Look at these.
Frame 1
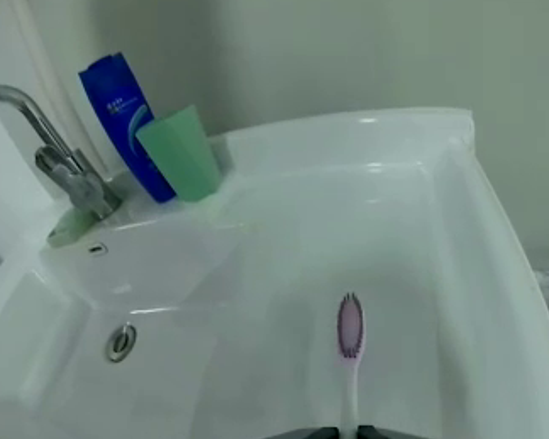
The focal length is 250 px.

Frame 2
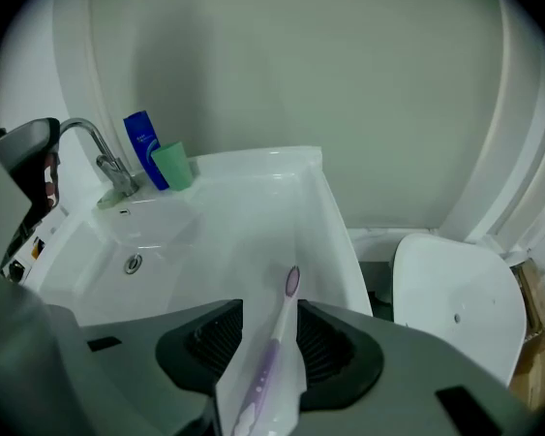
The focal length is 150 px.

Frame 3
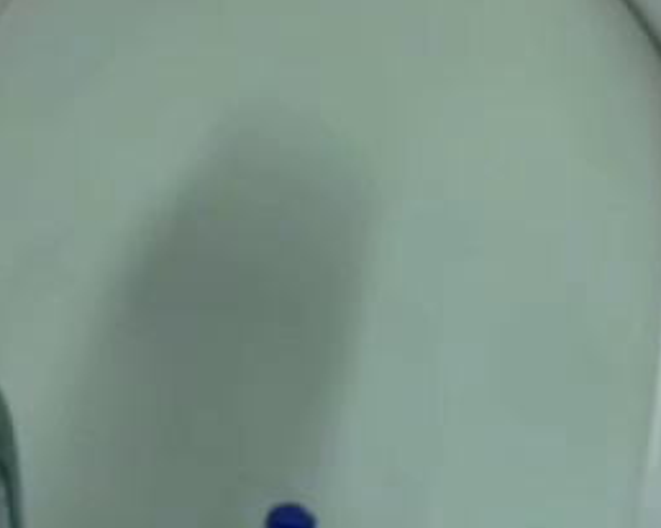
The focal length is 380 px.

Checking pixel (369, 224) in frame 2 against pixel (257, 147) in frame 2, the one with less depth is pixel (257, 147) in frame 2.
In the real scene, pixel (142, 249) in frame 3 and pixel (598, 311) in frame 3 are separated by 0.811 m, point to point.
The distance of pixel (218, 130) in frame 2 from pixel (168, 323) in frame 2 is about 0.486 m.
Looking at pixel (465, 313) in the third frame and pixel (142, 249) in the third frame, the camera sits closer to pixel (142, 249) in the third frame.
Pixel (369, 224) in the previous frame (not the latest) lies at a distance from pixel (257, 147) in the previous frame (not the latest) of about 0.556 m.
